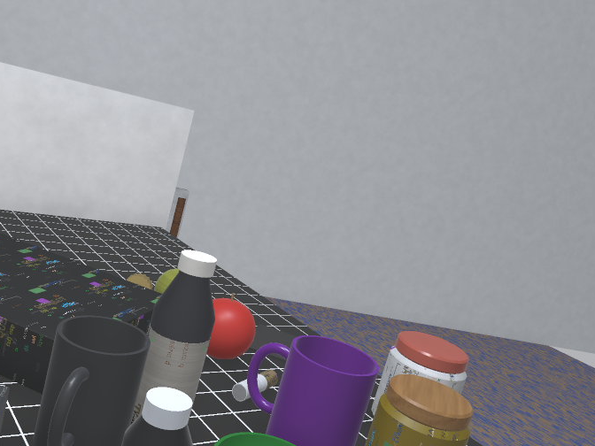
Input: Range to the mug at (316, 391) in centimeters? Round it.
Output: 52 cm
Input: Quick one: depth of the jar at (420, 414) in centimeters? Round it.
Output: 50 cm
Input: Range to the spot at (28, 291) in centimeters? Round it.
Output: 61 cm
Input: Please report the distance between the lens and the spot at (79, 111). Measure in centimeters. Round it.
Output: 112 cm
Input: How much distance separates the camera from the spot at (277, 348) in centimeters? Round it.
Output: 57 cm
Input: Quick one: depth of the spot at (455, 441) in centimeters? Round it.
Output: 51 cm
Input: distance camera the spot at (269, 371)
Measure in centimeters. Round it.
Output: 68 cm
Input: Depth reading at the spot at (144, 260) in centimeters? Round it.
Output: 102 cm
